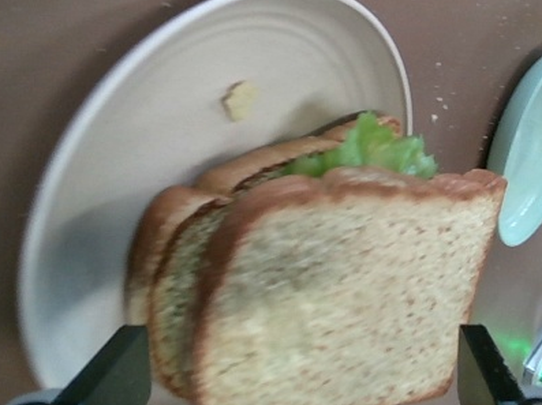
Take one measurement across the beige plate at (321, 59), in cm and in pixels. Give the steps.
Real size: about 17.2 cm
Edge pixels: (19, 274), (372, 15)
Size in the image = sqrt((372 - 19)^2 + (274 - 15)^2) = 438 px
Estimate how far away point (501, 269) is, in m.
0.597
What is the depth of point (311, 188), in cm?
18.9
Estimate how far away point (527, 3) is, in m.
0.427
